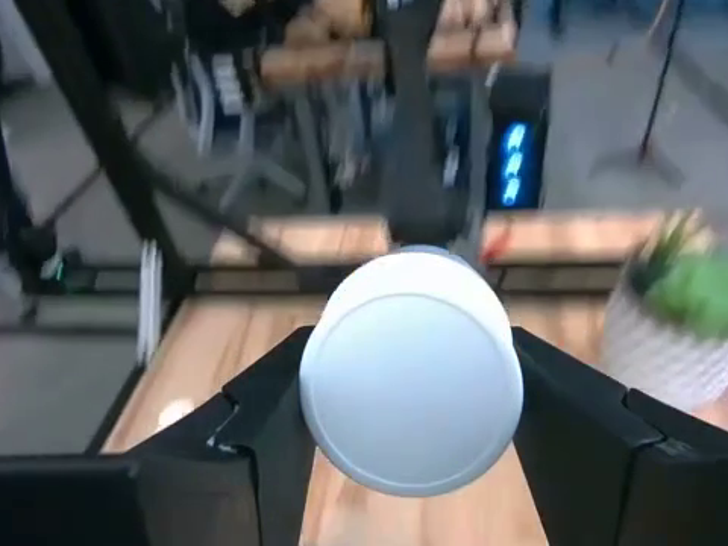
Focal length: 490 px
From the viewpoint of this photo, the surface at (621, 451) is 63 millimetres away.
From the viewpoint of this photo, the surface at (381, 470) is 85 millimetres away.
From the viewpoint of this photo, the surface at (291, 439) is 77 millimetres away.
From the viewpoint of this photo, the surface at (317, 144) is 1727 millimetres away.
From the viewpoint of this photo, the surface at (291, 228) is 862 millimetres away.
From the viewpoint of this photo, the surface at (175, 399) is 619 millimetres away.
